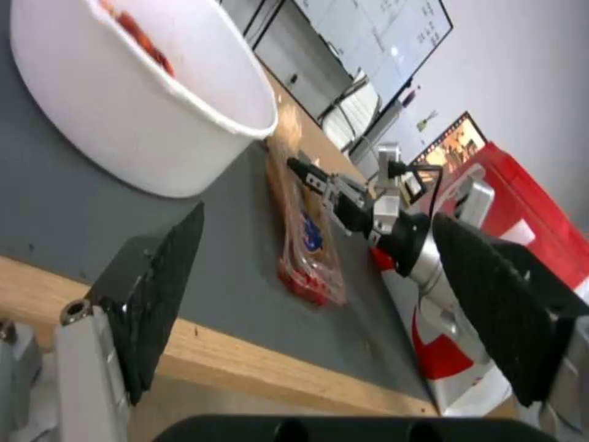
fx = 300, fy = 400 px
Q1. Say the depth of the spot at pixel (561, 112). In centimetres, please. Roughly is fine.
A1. 354 centimeters

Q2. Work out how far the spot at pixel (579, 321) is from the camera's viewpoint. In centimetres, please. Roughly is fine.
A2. 7 centimeters

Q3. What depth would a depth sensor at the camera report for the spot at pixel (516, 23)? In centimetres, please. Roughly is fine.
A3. 311 centimeters

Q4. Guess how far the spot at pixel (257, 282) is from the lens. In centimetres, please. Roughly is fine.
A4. 31 centimeters

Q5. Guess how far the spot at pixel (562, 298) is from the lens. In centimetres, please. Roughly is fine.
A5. 8 centimeters

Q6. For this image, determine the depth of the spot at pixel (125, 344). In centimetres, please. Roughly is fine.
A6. 7 centimeters

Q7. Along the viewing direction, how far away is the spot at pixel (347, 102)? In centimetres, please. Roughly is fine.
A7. 272 centimeters

